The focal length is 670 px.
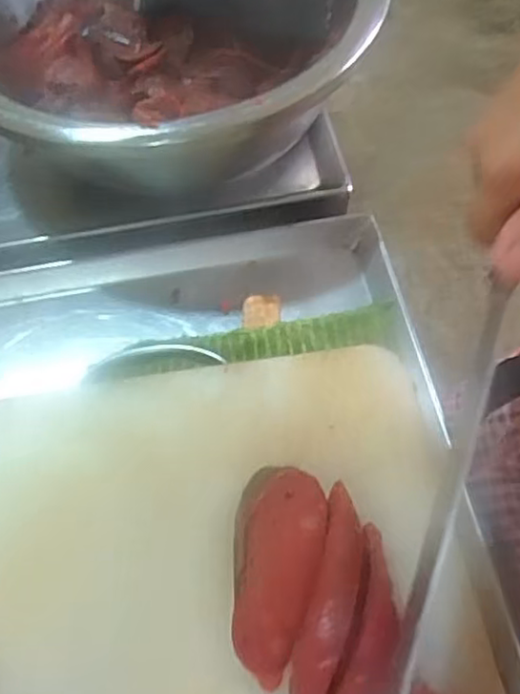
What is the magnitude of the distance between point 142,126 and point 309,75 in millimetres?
99

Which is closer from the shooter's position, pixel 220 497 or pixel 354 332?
pixel 220 497

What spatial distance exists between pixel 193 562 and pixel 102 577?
0.044 metres

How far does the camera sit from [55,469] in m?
0.350

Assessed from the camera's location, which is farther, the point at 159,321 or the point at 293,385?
the point at 159,321

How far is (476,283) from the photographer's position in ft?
4.667

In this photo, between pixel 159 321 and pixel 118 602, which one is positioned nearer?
pixel 118 602

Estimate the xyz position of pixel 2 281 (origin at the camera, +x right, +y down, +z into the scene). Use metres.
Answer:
(-0.169, -0.045, 0.430)

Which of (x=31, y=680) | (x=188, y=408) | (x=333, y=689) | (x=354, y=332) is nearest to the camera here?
(x=333, y=689)

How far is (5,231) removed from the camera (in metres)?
0.461

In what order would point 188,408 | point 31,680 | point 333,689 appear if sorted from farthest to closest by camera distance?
point 188,408 → point 31,680 → point 333,689

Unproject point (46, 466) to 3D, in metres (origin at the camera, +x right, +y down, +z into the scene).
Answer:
(-0.112, 0.060, 0.350)

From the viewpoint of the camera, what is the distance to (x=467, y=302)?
1.408m

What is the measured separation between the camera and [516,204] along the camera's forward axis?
29.7cm

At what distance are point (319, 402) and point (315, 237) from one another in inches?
5.08

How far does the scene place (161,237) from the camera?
43.1cm

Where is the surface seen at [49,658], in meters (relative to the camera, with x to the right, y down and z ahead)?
(-0.096, 0.140, 0.314)

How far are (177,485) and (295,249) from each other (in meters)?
0.181

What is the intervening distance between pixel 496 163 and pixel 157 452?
216mm

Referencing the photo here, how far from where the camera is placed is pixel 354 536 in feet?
1.015

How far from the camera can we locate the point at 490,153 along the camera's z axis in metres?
0.288

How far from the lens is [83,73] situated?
0.409m

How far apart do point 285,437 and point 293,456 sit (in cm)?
1.1
